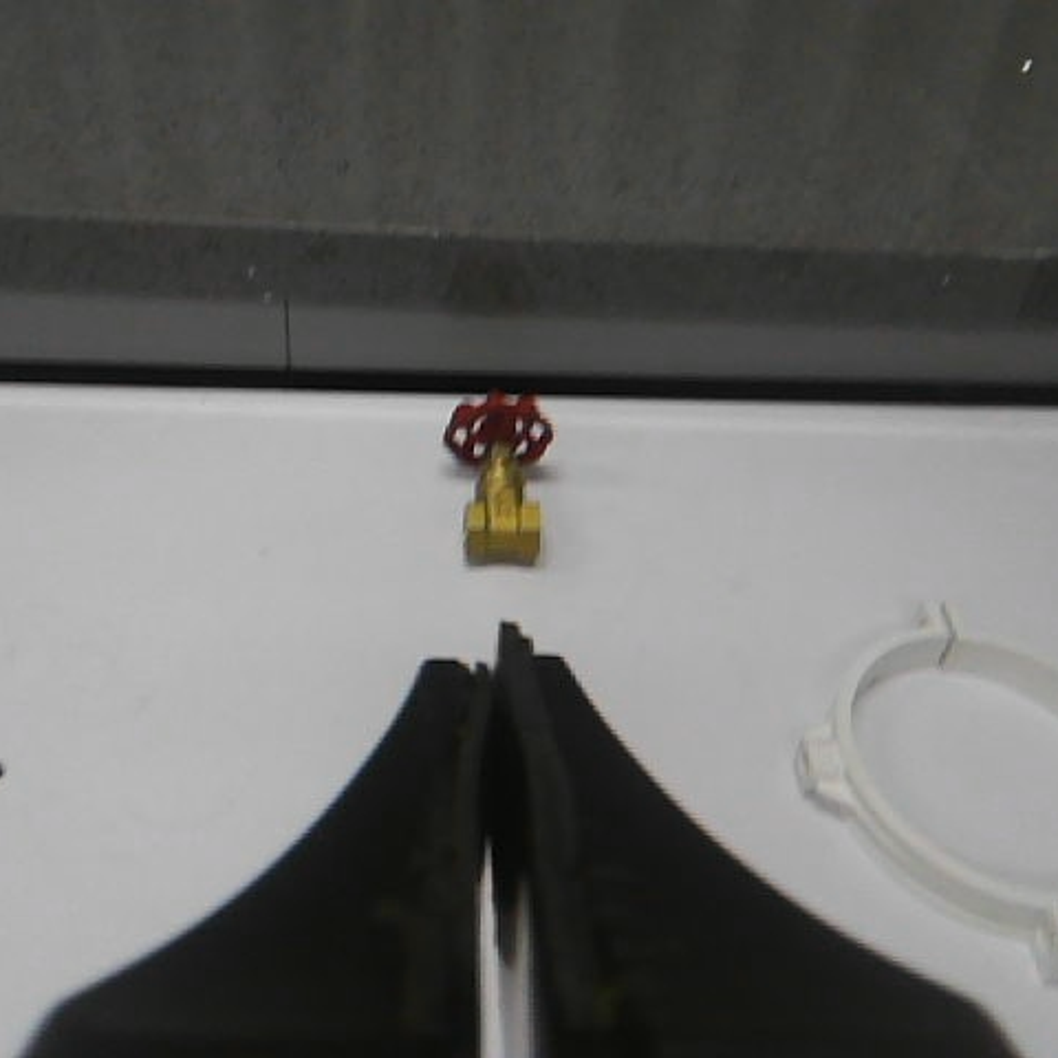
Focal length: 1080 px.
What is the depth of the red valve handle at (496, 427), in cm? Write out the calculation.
Actual span ≈ 5.0 cm
Edge pixels: (445, 429), (549, 425)
Apparent span = √((549 - 445)² + (429 - 425)²) = 104 px
Distance = focal length × actual span / apparent span = 1080 × 5.0 / 104 = 51.9 cm
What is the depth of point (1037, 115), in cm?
57.5
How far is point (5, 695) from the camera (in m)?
0.418
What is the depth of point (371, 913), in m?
0.071
